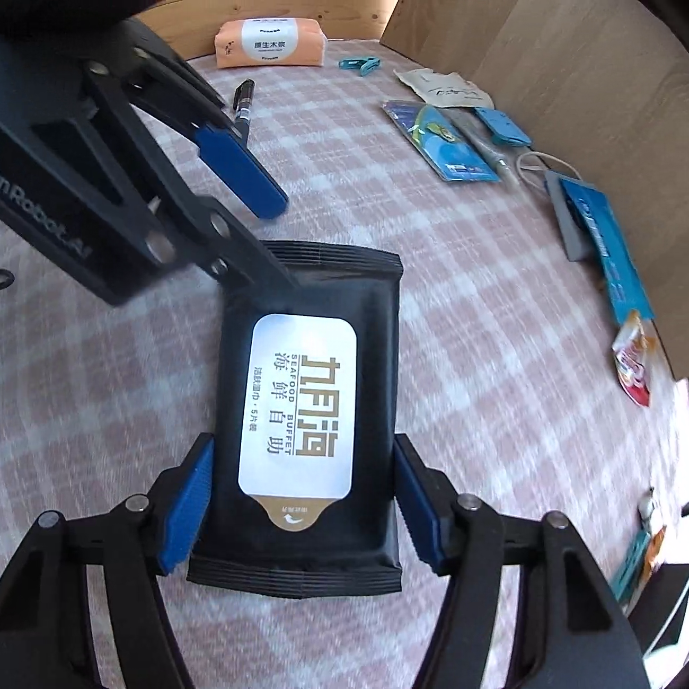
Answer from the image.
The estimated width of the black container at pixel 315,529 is 0.074 m.
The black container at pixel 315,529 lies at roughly 0.121 m from the camera.
